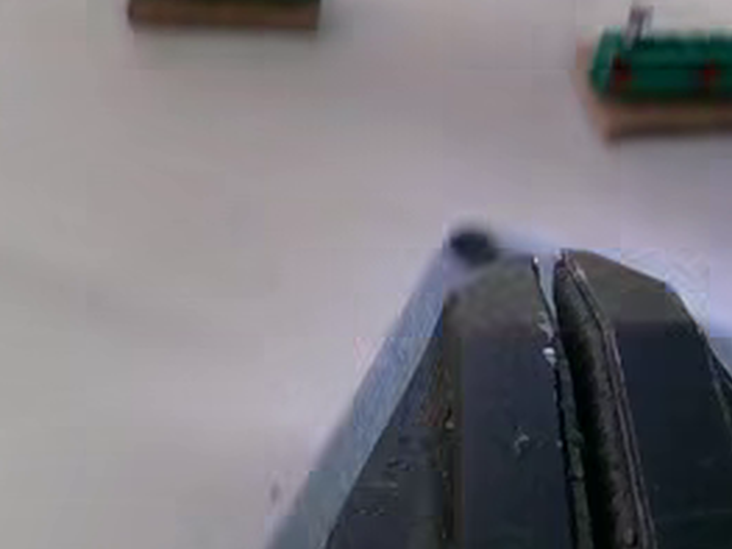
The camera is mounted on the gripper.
What's the depth to pixel (x=605, y=472), in centimeters? Format: JSON -> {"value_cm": 6.8}
What's the depth of pixel (x=549, y=444) in this frame, in centimeters? Format: JSON -> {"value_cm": 6.8}
At what distance from the camera does pixel (x=641, y=491) appear, in centimeters? Format: JSON -> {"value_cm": 6.4}
Estimate how far pixel (x=641, y=491) lies from pixel (x=605, y=472) in the physical scene. [centimeters] Format: JSON -> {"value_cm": 0.4}
How far is pixel (x=630, y=399) to pixel (x=699, y=475), in centimeters? Format: JSON -> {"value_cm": 0.7}
Would you say pixel (x=630, y=399) or pixel (x=404, y=54) is farther from the camera? Format: JSON -> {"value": "pixel (x=404, y=54)"}
From the camera's point of view, is pixel (x=352, y=547) more than 3.5cm away? Format: JSON -> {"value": true}
